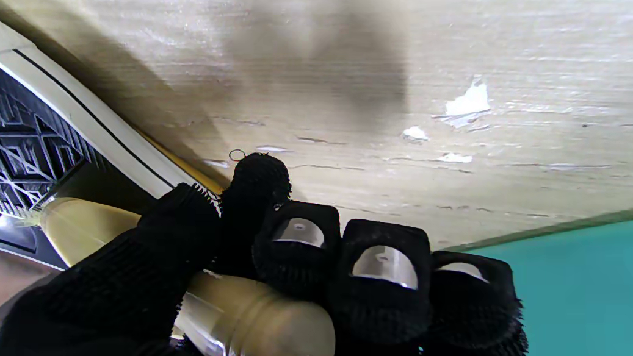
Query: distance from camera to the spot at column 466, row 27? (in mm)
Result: 104mm
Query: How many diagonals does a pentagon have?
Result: A pentagon has five diagonals.
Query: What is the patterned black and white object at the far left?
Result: looks like a shoe's sole
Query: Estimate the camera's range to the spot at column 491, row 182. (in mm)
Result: 164mm
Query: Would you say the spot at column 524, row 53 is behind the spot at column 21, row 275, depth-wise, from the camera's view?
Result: no
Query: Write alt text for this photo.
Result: Black-covered fingers with shiny nail-like plates grip a tan, rounded handle above a worn, pale surface.
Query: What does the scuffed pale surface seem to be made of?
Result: wood
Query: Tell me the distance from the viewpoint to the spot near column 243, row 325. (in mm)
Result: 68mm
